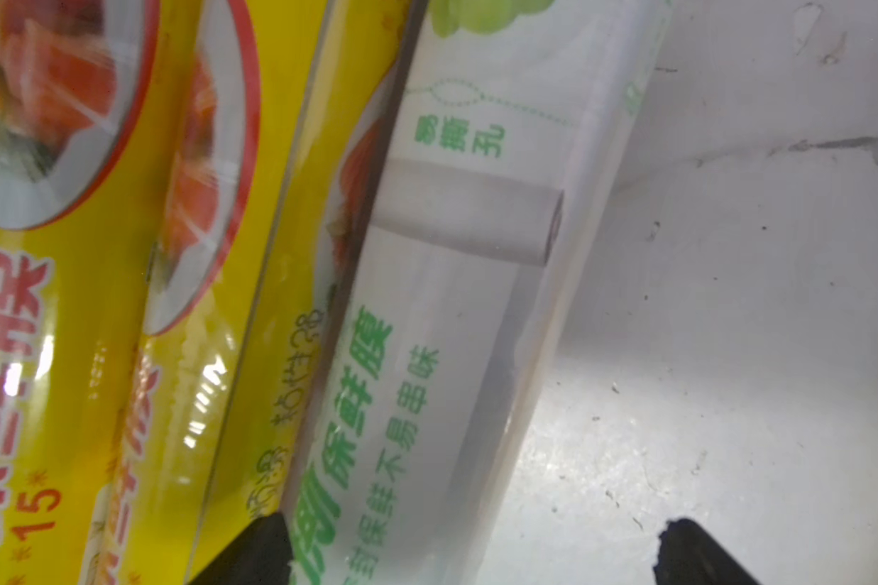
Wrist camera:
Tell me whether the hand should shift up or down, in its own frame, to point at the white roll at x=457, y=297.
You'd move up.
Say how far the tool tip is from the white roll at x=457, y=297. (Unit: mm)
Close to 47 mm.
